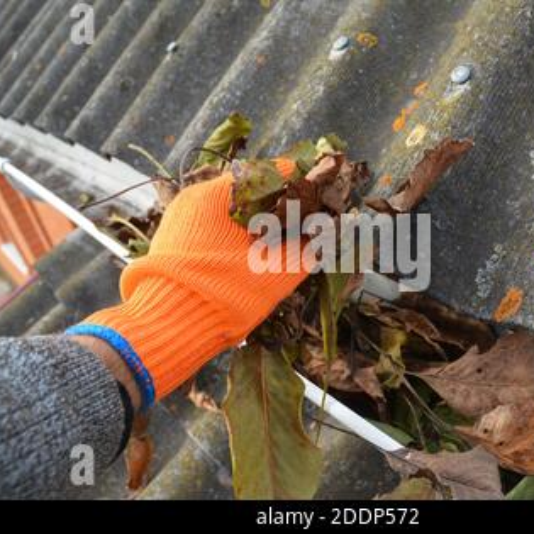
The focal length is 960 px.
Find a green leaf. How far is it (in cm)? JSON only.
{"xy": [268, 429], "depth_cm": 60.4}
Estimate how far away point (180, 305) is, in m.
0.600
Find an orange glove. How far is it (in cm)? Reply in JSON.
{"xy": [190, 292], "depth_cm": 60.4}
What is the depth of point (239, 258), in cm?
62.3
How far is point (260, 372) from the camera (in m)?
0.632
